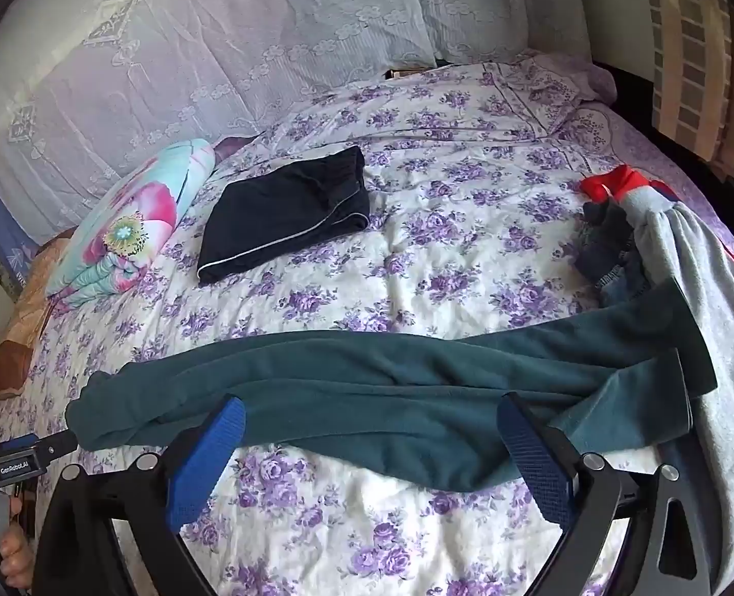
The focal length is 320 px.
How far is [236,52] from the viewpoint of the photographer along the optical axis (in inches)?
20.29

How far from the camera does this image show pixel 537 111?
49.0cm

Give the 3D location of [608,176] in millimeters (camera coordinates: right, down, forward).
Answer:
(376, -194, 359)

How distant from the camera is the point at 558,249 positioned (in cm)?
31.1

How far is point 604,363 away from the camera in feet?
0.66

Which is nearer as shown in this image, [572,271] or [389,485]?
[389,485]

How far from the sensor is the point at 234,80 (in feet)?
1.88

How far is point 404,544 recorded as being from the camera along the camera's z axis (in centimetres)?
16.8

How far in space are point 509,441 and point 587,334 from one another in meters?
0.18

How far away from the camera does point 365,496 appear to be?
197 mm

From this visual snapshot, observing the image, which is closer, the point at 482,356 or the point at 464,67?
the point at 482,356

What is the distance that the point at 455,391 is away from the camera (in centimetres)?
23.0

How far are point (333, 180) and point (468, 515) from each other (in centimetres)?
42.3

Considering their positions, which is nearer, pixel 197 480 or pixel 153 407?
pixel 197 480

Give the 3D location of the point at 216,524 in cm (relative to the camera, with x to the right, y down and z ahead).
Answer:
(-13.0, 19.3, 19.4)

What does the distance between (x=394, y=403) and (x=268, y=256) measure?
27.0 cm

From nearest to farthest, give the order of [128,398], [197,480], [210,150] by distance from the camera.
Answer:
[197,480]
[128,398]
[210,150]

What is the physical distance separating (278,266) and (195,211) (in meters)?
0.36

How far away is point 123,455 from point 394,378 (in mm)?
339

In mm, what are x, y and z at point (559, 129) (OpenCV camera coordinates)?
(397, -354, 494)

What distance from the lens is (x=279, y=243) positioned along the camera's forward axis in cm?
40.3

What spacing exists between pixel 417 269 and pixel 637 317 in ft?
0.77

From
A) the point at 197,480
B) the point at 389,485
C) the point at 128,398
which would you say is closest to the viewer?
the point at 197,480
